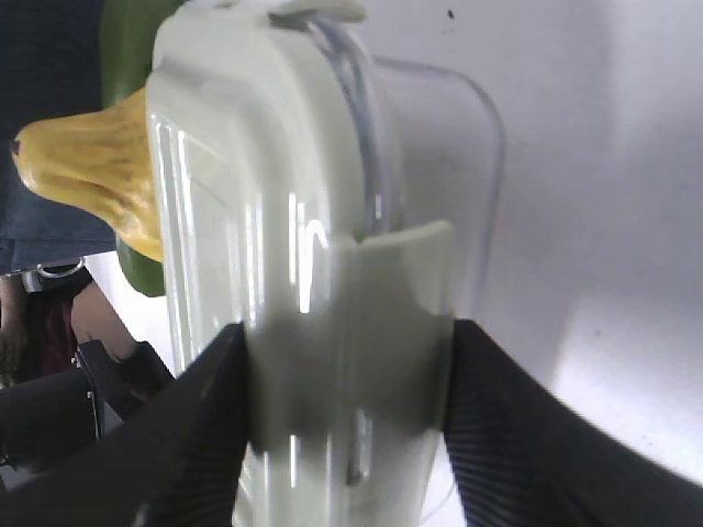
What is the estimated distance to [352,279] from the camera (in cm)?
8.3

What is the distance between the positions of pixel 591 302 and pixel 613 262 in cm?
1.1

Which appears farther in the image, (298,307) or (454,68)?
(454,68)

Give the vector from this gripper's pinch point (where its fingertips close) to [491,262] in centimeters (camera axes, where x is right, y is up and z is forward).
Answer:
(3.7, 2.0, 1.9)

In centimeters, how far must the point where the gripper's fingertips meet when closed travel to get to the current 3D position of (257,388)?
2.3

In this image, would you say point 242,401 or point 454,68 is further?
point 454,68

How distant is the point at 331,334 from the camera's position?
89 millimetres

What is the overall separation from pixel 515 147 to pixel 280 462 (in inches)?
3.42

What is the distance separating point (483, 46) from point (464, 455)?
0.090 metres

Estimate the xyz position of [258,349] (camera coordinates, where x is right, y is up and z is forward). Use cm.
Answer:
(-1.8, -2.1, 10.4)

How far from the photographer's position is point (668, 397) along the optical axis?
0.110 meters

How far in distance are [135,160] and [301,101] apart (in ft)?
0.381

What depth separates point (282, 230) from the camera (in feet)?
0.303

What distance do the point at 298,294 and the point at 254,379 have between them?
2.4cm

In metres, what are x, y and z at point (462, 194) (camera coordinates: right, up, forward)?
(0.029, 0.013, 0.142)

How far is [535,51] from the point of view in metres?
0.117

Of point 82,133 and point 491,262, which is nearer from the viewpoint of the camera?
point 491,262

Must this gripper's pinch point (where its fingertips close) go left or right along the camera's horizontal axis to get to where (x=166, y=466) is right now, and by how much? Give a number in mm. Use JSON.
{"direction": "left", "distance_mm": 22}

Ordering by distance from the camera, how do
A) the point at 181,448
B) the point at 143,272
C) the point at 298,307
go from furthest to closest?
the point at 143,272 → the point at 298,307 → the point at 181,448

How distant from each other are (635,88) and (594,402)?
0.070m

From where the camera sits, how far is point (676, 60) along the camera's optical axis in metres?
0.096

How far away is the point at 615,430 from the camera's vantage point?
0.122 metres

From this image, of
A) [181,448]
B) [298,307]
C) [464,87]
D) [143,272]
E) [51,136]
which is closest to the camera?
[181,448]

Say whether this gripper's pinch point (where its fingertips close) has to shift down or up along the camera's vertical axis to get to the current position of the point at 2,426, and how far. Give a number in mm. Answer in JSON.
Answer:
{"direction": "down", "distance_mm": 182}

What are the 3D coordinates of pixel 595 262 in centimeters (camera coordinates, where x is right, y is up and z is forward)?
(5.2, -0.4, 11.7)

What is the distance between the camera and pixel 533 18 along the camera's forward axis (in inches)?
4.54

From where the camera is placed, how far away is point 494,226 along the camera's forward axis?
0.136 meters
